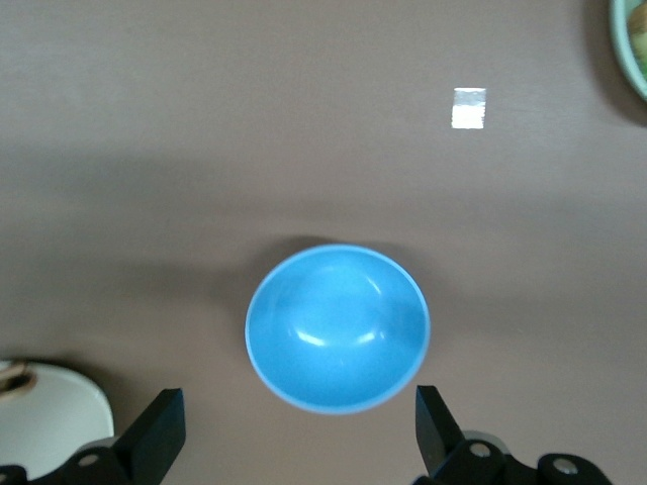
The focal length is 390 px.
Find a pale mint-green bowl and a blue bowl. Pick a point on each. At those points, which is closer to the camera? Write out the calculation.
Pale mint-green bowl: pixel (623, 44), depth ≈ 27.1 cm
Blue bowl: pixel (338, 328), depth ≈ 33.8 cm
Compare the depths: 27.1 < 33.8
Answer: pale mint-green bowl
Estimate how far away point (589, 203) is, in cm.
32.6
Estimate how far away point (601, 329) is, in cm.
35.7
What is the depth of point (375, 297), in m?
0.328
